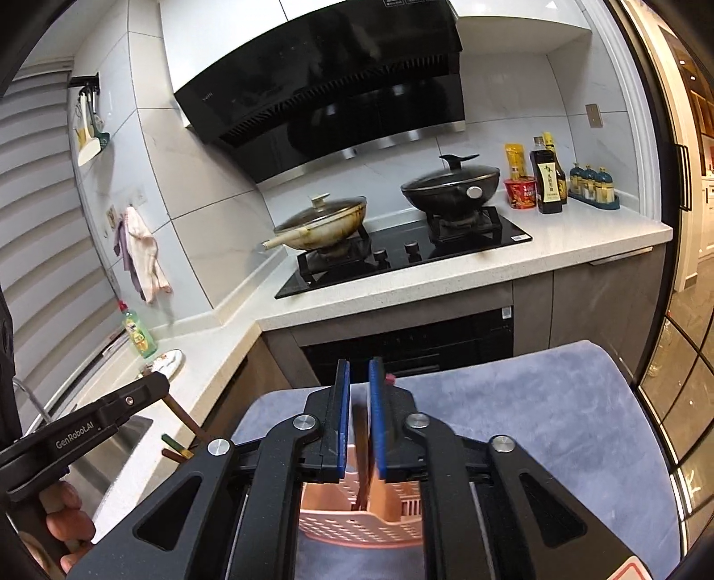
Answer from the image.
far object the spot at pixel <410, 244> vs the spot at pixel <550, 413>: The spot at pixel <410, 244>.
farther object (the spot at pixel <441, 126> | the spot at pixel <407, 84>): The spot at pixel <441, 126>.
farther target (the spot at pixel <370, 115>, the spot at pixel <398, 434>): The spot at pixel <370, 115>.
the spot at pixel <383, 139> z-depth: 907 mm.
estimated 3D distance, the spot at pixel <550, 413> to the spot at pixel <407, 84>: 977 mm.
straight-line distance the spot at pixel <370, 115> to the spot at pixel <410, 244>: 520 mm.
